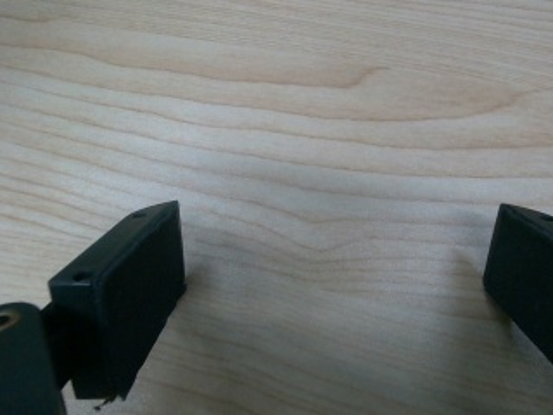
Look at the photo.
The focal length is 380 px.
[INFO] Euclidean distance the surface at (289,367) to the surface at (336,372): 0.01 m.
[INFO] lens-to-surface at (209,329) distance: 0.10 m.
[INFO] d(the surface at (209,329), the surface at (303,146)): 0.06 m.
